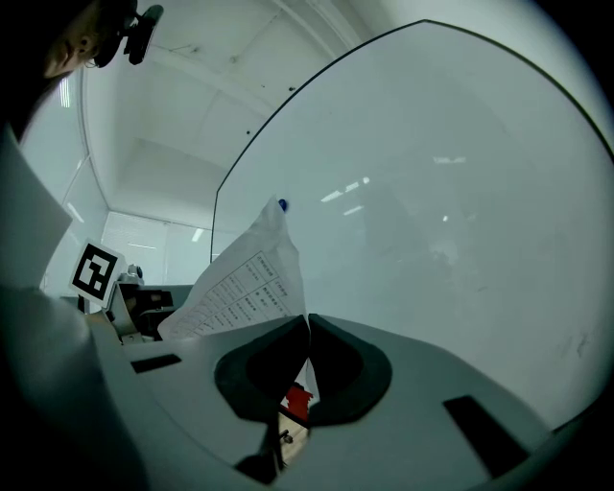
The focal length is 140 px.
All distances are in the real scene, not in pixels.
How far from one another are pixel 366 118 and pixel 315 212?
0.183 m

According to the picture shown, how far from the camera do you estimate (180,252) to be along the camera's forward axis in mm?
2008

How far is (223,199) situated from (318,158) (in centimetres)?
59.8

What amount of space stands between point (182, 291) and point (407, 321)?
26.3 centimetres

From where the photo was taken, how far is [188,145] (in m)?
1.993

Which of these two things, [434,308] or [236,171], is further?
[236,171]

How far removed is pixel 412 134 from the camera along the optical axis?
0.137 m

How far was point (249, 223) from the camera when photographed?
15.01 inches

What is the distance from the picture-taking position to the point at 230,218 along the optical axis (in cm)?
51.0

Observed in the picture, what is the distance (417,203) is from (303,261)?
6.75 inches

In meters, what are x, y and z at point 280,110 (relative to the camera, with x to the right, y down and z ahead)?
(-0.099, -0.478, 0.408)

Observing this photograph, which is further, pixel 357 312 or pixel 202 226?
pixel 202 226

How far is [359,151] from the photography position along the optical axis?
0.188 meters

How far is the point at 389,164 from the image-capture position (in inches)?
6.18

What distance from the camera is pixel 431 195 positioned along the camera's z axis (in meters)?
0.122

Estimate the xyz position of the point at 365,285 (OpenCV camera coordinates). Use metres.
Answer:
(0.065, 0.048, 0.157)

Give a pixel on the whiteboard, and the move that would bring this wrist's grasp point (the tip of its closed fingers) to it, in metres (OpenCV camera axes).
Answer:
(433, 191), offset (0.139, -0.108, 0.014)

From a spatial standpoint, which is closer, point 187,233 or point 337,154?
point 337,154
